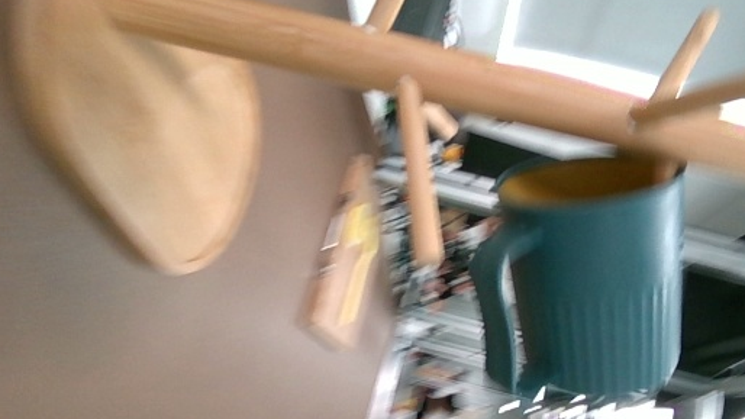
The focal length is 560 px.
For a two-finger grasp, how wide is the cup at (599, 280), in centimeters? ~8.6 cm
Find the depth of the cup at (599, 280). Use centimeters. ~21.3 cm
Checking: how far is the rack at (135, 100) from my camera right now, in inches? ~10.1 in
